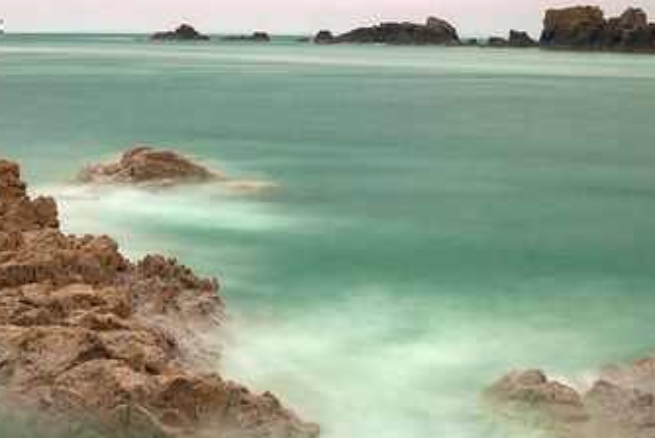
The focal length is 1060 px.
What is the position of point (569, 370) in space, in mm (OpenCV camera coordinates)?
(3245, 2035, 14547)

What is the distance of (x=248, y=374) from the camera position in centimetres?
1368

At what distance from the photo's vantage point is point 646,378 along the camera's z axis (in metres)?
13.2

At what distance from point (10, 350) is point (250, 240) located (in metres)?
9.65

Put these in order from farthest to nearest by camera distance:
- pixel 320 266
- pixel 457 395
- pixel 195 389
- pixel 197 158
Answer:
pixel 197 158, pixel 320 266, pixel 457 395, pixel 195 389

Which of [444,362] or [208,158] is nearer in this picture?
[444,362]

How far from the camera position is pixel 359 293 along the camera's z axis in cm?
1789

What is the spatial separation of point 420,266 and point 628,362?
633cm

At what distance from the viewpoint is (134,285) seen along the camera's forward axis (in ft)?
47.9

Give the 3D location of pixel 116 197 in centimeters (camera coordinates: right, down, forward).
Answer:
(-493, -51, 2465)

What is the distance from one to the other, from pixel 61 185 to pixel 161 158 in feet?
9.36

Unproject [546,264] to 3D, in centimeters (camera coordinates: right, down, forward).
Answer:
(426, 89, 2122)

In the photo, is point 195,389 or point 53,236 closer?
point 195,389

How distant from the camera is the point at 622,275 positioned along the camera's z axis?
2065 centimetres

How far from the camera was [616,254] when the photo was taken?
2266 centimetres

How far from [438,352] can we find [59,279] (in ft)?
17.5

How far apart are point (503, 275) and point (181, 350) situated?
8306mm

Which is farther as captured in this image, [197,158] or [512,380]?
[197,158]

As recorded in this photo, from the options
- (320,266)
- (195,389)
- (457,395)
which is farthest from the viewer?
(320,266)

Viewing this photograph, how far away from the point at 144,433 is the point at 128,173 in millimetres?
16445

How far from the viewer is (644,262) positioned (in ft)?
72.2

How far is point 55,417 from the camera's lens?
10914mm

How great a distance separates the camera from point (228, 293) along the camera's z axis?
1717 centimetres
